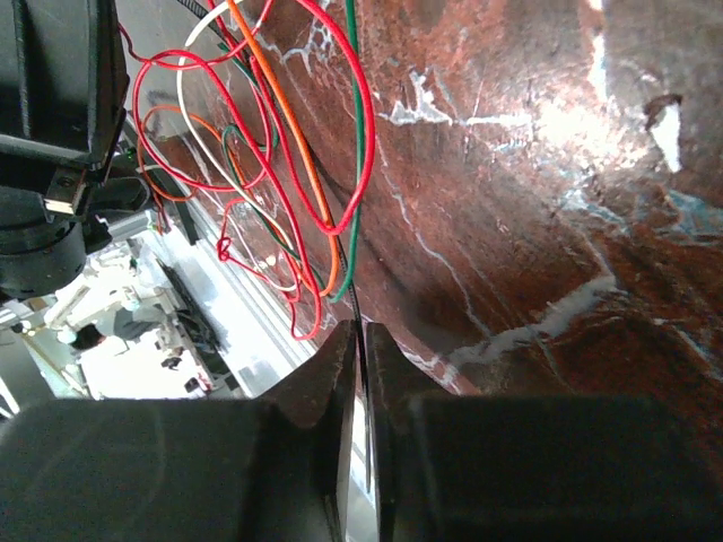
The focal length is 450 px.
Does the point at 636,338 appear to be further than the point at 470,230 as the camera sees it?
No

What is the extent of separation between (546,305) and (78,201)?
0.594ft

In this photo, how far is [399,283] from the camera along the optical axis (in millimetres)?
141

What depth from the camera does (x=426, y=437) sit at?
0.032 metres

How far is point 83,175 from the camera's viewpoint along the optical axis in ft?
0.582

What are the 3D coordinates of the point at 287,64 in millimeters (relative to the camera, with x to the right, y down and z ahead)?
(-24, -64, 135)

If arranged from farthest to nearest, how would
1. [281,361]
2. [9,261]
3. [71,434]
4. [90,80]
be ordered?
[281,361], [9,261], [90,80], [71,434]

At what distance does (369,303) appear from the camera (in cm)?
16.7

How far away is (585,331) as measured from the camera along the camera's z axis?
86mm

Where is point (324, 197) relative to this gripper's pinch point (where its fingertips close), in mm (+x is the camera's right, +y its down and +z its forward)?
(-7, -43, -6)

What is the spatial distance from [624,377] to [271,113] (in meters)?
0.130

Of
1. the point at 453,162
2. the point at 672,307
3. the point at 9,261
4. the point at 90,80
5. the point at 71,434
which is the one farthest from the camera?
the point at 9,261

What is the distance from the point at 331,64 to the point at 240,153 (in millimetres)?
109

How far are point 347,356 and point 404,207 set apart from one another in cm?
4.2

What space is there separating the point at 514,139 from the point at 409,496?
0.212 ft

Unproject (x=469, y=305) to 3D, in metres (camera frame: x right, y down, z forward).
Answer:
(0.027, 0.008, 0.115)

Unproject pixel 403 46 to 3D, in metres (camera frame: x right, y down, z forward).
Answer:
(0.008, -0.047, 0.091)

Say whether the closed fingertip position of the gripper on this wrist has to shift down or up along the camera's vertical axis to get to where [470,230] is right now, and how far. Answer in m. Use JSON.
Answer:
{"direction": "up", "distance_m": 0.028}

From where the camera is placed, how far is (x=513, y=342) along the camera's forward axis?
0.107 metres

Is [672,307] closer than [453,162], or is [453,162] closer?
[672,307]

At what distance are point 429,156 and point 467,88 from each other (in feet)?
0.066

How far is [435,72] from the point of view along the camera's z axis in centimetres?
8.8

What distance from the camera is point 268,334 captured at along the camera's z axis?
361 mm

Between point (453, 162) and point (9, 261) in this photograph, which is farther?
point (9, 261)

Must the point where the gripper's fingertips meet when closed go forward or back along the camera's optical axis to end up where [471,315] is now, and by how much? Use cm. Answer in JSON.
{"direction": "back", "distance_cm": 3.3}

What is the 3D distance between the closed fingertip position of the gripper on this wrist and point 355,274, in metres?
0.025

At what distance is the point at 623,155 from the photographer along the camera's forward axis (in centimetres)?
6.5
